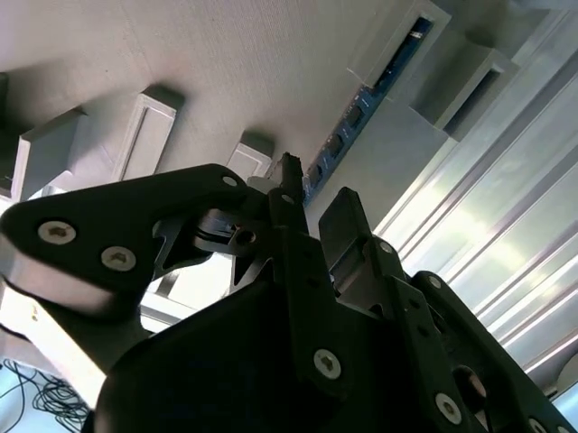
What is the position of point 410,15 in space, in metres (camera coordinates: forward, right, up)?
(0.129, 0.045, 0.072)

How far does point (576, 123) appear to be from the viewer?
17.9 centimetres

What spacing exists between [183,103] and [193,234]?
8.2cm

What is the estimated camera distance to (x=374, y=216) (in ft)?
0.654

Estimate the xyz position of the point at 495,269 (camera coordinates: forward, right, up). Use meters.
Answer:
(0.229, 0.134, -0.036)

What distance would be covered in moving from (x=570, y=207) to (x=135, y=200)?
9.21 inches

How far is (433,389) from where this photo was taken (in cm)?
7.0

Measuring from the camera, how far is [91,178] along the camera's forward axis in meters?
0.184

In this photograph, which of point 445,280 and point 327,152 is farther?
point 445,280

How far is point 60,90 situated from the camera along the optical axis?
16.1 centimetres

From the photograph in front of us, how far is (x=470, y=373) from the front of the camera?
9.5 centimetres

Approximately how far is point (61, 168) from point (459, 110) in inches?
7.29

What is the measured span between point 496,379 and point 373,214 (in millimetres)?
116

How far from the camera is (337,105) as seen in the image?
0.544 ft

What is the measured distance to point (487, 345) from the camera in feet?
0.326

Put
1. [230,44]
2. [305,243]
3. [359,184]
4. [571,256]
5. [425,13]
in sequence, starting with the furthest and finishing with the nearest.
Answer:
[571,256], [359,184], [230,44], [425,13], [305,243]

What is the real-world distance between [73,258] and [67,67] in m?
0.128

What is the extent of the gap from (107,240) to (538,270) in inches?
10.08

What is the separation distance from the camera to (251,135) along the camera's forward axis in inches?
6.80

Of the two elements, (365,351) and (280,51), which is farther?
(280,51)

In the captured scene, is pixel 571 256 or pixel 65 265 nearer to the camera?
pixel 65 265

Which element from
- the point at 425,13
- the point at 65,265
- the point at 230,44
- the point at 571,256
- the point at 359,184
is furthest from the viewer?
the point at 571,256

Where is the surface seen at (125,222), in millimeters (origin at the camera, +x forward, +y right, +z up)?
(80, -37, -2)
